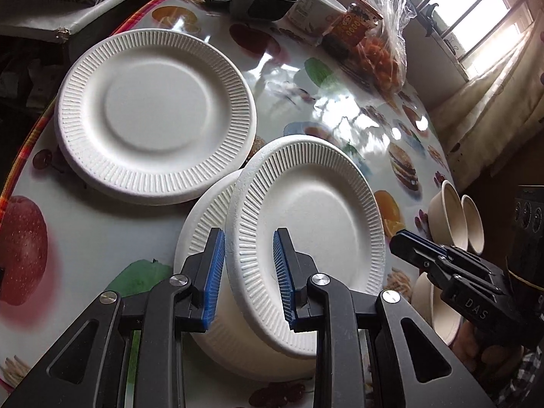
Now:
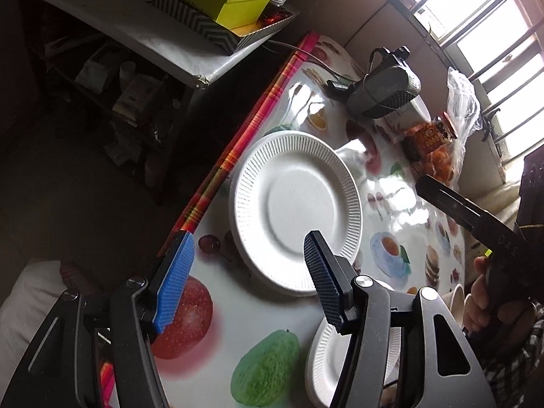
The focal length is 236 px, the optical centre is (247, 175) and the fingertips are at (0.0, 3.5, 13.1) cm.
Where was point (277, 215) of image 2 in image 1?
[119, 113]
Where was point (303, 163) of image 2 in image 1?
[156, 57]
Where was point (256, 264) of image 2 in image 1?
[90, 173]
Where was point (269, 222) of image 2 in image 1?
[108, 121]
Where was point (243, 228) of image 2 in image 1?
[71, 134]
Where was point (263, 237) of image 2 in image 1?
[99, 139]
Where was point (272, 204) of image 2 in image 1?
[111, 103]
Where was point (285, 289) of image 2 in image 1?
[137, 197]
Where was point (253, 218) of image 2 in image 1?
[84, 121]
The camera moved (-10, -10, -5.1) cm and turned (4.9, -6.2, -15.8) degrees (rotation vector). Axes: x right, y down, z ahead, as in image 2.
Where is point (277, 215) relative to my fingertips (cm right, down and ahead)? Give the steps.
Match in image 1: (119, 113)
Lens distortion: too large to triangulate
Estimated depth ≈ 23.1 cm
Right of the camera ≈ 3.1 cm
Down from the camera ≈ 4.0 cm
Offset = (right, down, depth) - fingertips = (3.1, 4.0, 23.1) - (0.0, 3.5, 13.1) = (3.1, 0.5, 10.0) cm
Between the fingers? no
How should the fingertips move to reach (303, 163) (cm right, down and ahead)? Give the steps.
Match in image 1: (156, 57)
Lens distortion: too large to triangulate
Estimated depth ≈ 26.4 cm
Right of the camera ≈ 6.5 cm
Down from the camera ≈ -1.4 cm
Offset = (right, down, depth) - fingertips = (6.5, -1.4, 26.4) - (0.0, 3.5, 13.1) = (6.5, -4.9, 13.3) cm
Between the fingers? no
